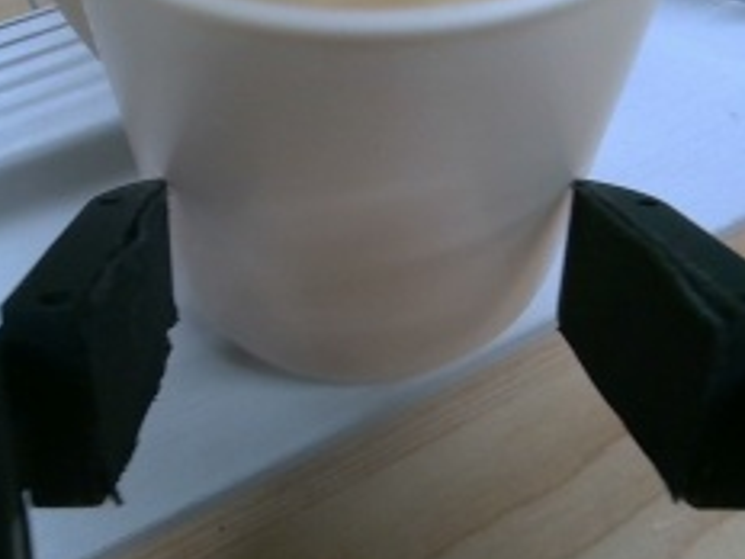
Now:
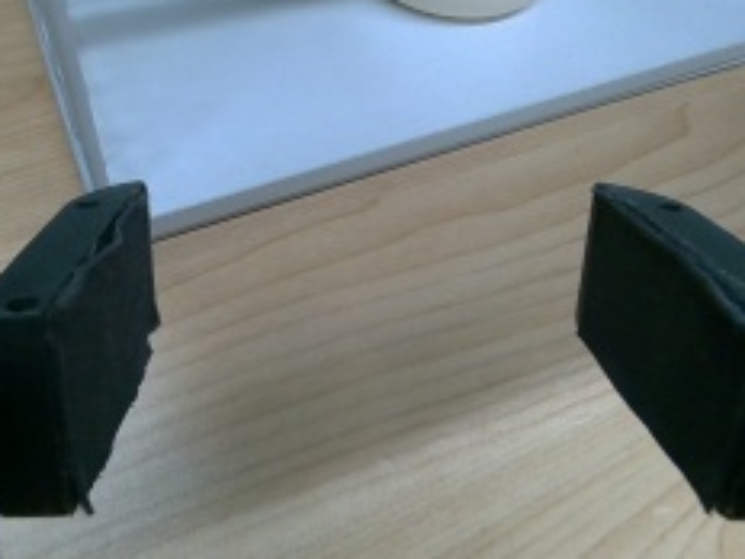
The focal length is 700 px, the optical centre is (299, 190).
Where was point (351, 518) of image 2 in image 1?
out of view
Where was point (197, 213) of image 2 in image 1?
out of view
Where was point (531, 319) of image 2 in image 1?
out of view
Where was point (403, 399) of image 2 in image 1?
out of view
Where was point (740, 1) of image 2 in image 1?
out of view
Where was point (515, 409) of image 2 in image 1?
out of view
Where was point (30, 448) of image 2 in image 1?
on the gripper
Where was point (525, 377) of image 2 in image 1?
out of view
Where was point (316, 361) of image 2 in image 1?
out of view
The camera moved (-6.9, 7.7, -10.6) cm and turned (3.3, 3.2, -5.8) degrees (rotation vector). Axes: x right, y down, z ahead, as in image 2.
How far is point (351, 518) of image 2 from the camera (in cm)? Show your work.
Match in image 1: out of view, so can't triangulate
Depth by eye ≈ 16.9 cm
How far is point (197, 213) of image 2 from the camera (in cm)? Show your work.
Match in image 1: out of view, so can't triangulate
Depth by eye ≈ 21.0 cm
